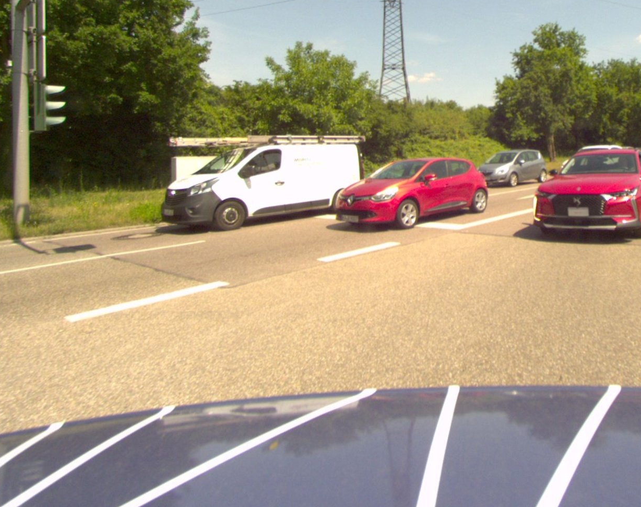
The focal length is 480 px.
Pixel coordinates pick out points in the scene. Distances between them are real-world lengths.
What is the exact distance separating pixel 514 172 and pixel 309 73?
13507 millimetres

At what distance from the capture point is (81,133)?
2568 centimetres

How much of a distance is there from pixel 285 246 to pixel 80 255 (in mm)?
3853

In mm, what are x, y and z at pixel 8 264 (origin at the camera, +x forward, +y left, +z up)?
(10497, 5226, -7)

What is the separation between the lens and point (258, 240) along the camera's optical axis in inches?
420

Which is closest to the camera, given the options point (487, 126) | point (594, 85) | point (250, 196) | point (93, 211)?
point (250, 196)

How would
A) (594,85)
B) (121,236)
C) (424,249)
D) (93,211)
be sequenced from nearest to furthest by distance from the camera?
(424,249) < (121,236) < (93,211) < (594,85)

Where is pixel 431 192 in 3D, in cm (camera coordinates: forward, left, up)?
(1005, -239, 125)

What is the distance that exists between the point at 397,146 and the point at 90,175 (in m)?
17.1

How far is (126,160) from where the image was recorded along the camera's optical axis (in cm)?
2492

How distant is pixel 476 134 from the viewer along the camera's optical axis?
144 ft

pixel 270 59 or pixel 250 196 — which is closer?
pixel 250 196

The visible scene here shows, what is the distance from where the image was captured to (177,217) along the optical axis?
1136 cm

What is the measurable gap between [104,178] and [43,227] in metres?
12.2

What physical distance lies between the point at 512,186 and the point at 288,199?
11.2 meters

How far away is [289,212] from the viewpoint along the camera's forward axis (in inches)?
486

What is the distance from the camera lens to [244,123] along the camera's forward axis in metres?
29.7

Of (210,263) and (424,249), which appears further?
(210,263)

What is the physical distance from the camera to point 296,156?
40.4ft

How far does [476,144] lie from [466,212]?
3191 cm

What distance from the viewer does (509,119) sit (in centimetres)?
4479

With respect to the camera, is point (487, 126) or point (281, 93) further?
point (487, 126)

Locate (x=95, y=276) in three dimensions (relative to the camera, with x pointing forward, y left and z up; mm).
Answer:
(8603, 3176, -233)
